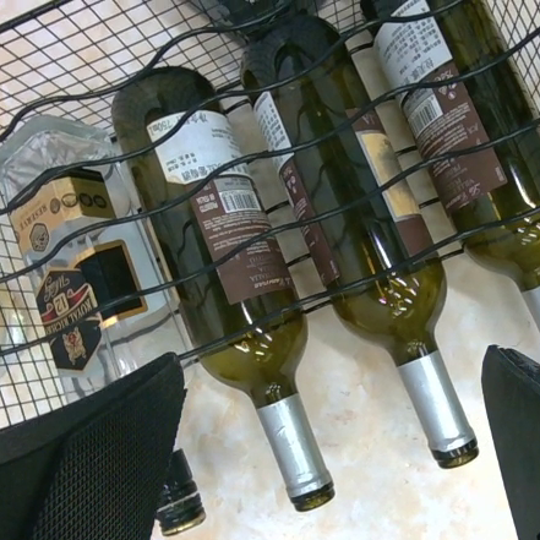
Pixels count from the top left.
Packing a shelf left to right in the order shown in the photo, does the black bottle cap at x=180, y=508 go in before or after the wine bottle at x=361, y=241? Before
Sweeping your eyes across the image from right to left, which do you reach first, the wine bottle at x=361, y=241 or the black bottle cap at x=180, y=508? The wine bottle
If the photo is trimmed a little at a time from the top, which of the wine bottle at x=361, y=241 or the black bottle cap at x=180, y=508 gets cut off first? The wine bottle
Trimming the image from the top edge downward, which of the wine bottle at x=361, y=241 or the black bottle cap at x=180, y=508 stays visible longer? The black bottle cap
